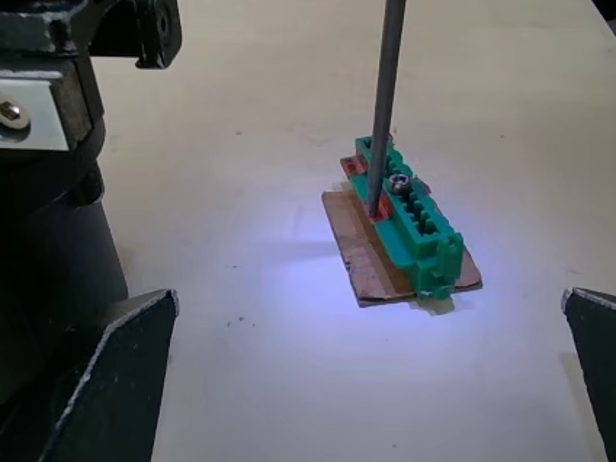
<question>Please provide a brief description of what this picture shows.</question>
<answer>A green plastic component mounted on a flat brown base rests on a pale surface, with a thin grey rod reaching down to it and dark gripper parts at the sides of the view.</answer>
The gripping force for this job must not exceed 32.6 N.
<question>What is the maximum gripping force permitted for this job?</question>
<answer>The maximum permitted gripping force is 32.6 N.</answer>
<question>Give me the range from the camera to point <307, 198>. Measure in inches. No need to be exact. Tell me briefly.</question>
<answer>That's 6 inches.</answer>
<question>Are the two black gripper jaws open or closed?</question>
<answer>Open</answer>
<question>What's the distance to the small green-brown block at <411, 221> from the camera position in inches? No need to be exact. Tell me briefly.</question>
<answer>The depth is 5 inches.</answer>
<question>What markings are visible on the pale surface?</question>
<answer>The pale surface bears a few small dark specks.</answer>
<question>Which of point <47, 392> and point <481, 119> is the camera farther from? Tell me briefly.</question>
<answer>Point <481, 119>, I'd say.</answer>
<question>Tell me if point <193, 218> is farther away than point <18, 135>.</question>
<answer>yes</answer>
